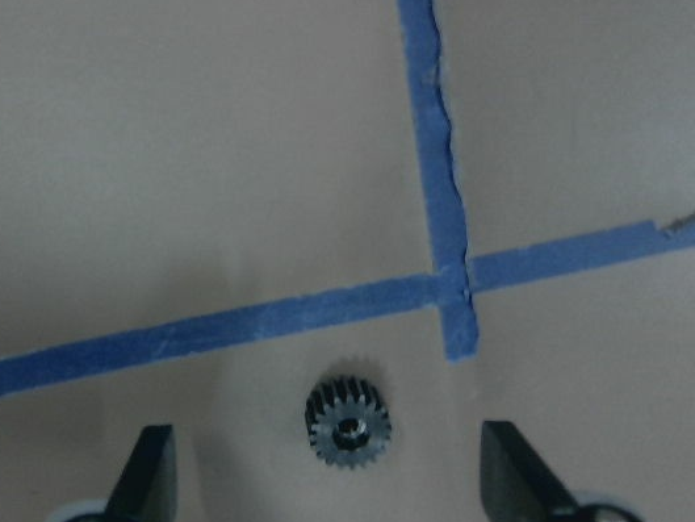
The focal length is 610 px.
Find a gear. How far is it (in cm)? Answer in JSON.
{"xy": [348, 427], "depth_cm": 16.1}
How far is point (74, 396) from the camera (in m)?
0.161
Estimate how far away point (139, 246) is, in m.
0.153
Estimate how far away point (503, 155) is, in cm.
15.4
